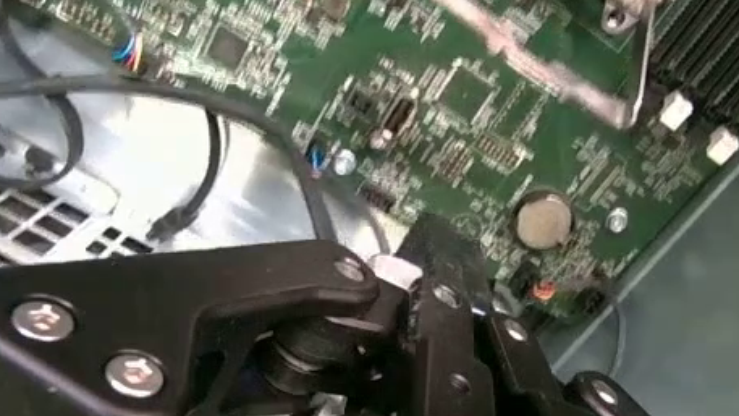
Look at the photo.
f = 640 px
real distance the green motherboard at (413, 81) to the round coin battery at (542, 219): 67 mm
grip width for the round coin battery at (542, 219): 22 mm
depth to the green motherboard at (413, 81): 216 mm
